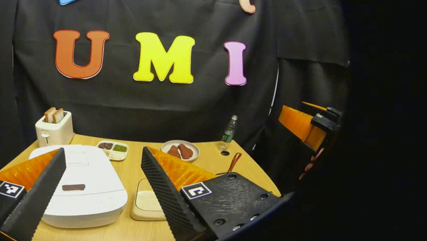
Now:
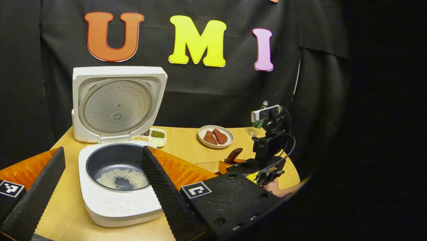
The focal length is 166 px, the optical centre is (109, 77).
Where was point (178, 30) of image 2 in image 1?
[144, 47]
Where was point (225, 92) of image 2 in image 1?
[193, 107]
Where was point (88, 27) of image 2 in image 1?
[56, 45]
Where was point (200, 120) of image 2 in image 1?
[165, 135]
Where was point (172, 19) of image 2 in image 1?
[138, 36]
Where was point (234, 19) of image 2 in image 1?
[204, 33]
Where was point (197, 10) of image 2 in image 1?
[164, 26]
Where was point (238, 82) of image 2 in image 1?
[208, 98]
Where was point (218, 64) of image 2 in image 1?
[185, 80]
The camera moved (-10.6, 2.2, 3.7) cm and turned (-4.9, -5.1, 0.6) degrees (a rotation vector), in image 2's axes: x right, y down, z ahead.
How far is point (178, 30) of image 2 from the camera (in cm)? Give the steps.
In image 1: (144, 47)
Lens distortion: too large to triangulate
Depth by eye ≈ 78.4 cm
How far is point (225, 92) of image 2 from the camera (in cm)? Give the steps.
In image 1: (193, 107)
Lens distortion: too large to triangulate
Depth by eye ≈ 76.4 cm
